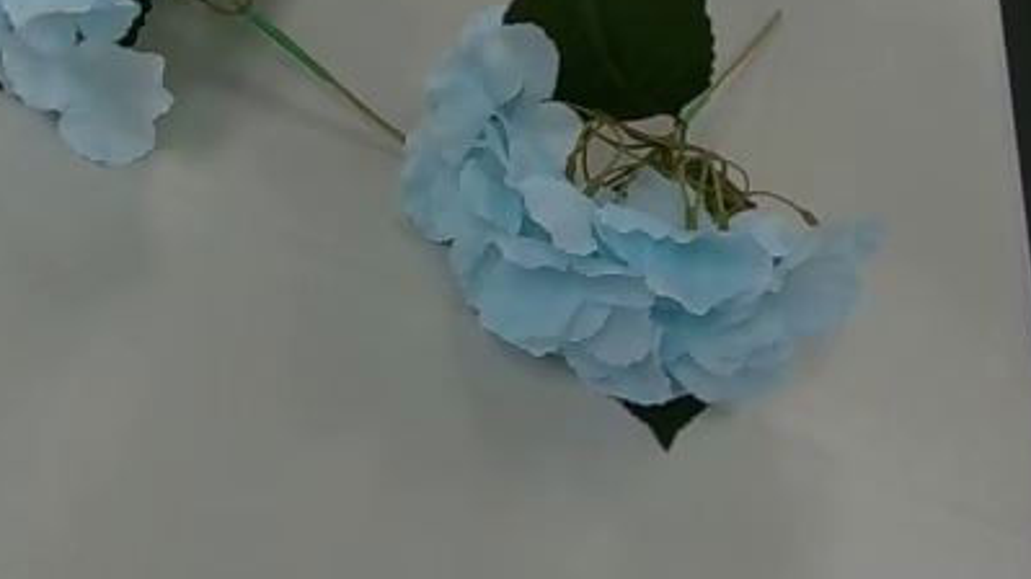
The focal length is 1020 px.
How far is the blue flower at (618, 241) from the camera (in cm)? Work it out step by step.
Real size ≈ 16.2 cm
Edges: (422, 126), (796, 346)
Size in the image = √((796 − 422)² + (346 − 126)²) = 434 px
Distance from the camera = focal length × real size / size in the image = 1020 × 16.2 / 434 = 38.1 cm
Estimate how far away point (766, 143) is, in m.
0.494
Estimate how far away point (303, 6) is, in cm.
43.5
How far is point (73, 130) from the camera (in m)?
0.356
